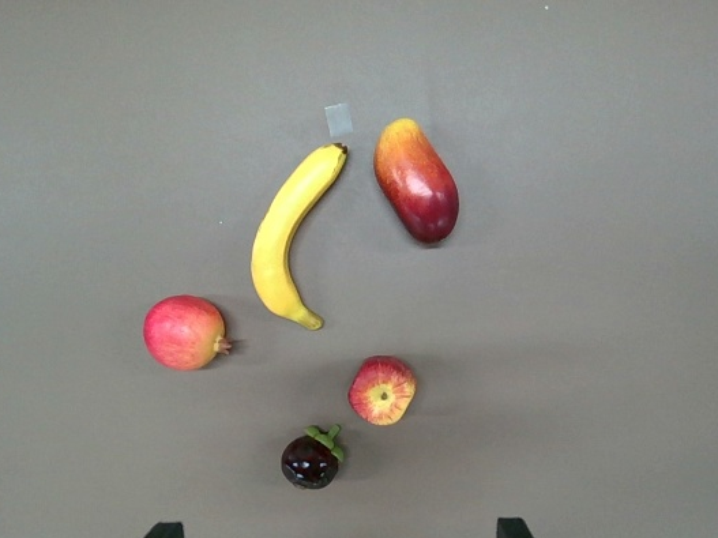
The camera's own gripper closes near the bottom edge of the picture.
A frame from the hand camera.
Operator: Find the gripper displacement, left-right and up-down in the camera view, that aligns it with the pinkish-red round fruit near (184,327).
Robot: left 18.0 cm, then up 3.6 cm
Operator: how much sideways and how much vertical for the gripper to target the banana near (320,169)
Robot: left 4.6 cm, then up 19.0 cm
Operator: How much more must the gripper move forward for its fingers to be level with the apple near (383,384)?
Robot: 36.2 cm
Operator: How far apart are the jaw tips and the small dark purple fruit near (311,456)?
Robot: 40.0 cm
Operator: In the photo, does the apple near (383,384) appear to the left of the hand?
Robot: nope
